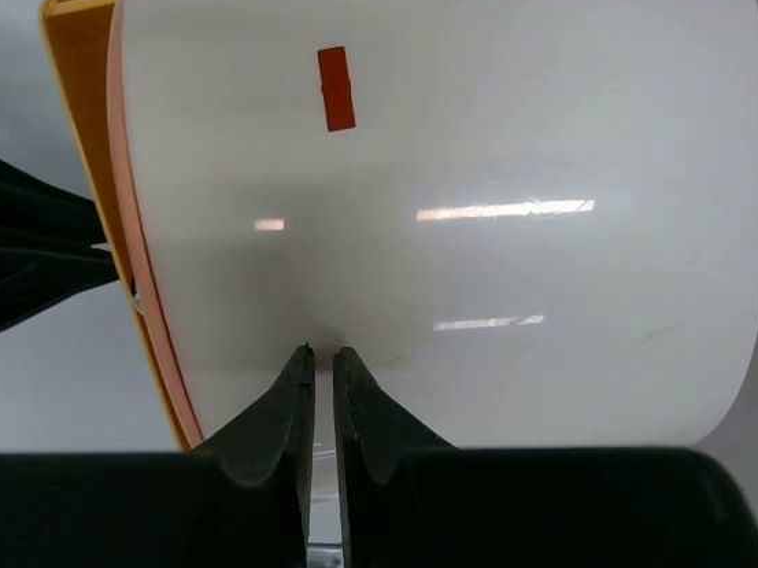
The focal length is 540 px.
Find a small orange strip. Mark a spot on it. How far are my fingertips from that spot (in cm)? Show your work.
Where the fingertips would meet: at (323, 357), depth ≈ 14.9 cm
Small orange strip: at (331, 59), depth ≈ 13.3 cm
Ahead = object depth - fingertip depth = 13.3 - 14.9 = -1.6 cm
Right of the fingertips ≈ 0.2 cm
Down from the fingertips ≈ -7.6 cm
Distance = √(ahead² + right² + down²) = √((-1.6)² + 0.2² + (-7.6)²) = 7.8 cm
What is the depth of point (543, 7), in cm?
13.2
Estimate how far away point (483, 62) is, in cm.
13.3
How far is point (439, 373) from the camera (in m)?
0.153
